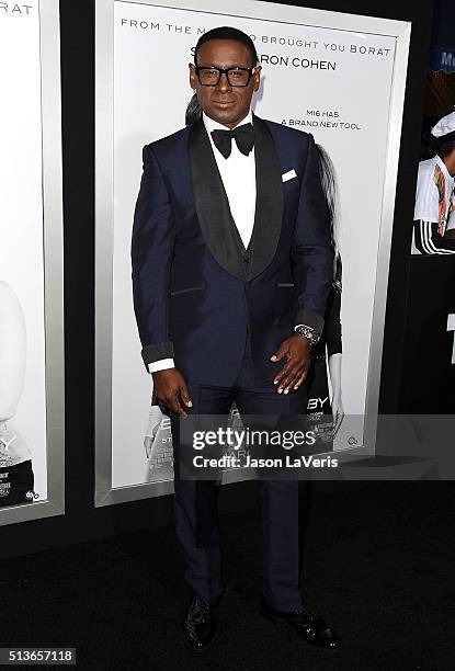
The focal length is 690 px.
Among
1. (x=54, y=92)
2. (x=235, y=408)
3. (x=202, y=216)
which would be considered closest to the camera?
(x=202, y=216)

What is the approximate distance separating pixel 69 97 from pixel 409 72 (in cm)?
149

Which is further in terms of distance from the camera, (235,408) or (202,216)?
(235,408)

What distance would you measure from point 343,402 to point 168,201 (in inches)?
61.6

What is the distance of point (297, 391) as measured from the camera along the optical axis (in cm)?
215

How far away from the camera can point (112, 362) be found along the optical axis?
2711 millimetres

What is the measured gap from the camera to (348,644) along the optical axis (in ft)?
7.42

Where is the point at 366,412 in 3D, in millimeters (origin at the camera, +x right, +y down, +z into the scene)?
(664, 369, 3303)

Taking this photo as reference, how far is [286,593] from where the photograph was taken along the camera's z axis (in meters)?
2.25

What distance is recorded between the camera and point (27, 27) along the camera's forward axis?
90.7 inches

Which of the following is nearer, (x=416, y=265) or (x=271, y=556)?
(x=271, y=556)

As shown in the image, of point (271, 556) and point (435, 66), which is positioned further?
point (435, 66)

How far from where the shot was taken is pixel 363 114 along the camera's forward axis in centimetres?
291

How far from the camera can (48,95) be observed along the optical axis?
93.4 inches

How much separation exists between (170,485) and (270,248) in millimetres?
1321

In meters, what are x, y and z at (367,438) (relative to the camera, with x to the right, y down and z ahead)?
(0.68, 0.50, 3.35)

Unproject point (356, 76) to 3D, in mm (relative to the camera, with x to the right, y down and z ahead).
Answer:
(534, -1070, 2857)

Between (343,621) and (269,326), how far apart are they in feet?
3.53

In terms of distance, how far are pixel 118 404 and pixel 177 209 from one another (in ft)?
3.34

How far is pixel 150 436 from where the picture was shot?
286cm

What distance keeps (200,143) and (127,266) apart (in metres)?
0.72

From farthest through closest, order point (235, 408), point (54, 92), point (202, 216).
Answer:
point (235, 408) → point (54, 92) → point (202, 216)

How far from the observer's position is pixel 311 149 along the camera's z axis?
2.15m
